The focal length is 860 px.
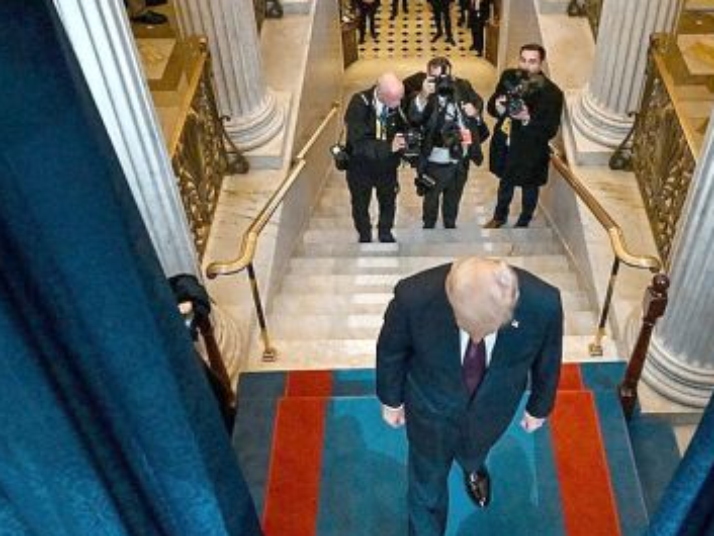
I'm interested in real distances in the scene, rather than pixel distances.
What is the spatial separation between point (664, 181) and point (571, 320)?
1082 millimetres

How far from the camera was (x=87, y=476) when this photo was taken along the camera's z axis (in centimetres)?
155

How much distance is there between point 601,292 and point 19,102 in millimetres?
4415

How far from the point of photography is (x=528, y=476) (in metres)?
3.67

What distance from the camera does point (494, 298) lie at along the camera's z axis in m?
2.33

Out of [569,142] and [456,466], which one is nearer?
[456,466]

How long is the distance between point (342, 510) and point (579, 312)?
222cm

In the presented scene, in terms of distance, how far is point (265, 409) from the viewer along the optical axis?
4121 mm

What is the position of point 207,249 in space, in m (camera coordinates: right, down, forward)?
(-0.93, -0.13, 5.60)

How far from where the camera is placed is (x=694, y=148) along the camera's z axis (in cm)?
465

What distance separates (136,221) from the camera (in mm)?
1408

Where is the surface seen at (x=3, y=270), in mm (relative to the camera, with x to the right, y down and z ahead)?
(-495, -1, 1277)

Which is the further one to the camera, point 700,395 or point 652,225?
point 652,225

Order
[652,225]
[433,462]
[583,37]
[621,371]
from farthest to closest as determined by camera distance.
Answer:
[583,37], [652,225], [621,371], [433,462]

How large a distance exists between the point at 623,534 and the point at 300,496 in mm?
1337

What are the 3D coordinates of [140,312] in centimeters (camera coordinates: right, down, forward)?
(-33, 7, 141)

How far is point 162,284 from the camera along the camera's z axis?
1540 mm

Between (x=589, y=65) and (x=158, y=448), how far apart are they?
6.27 meters

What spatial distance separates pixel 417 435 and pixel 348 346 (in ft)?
7.00

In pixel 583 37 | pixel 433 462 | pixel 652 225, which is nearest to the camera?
pixel 433 462

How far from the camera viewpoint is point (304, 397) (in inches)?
162

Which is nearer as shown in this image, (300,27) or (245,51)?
(245,51)

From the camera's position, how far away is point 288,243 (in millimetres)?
6155
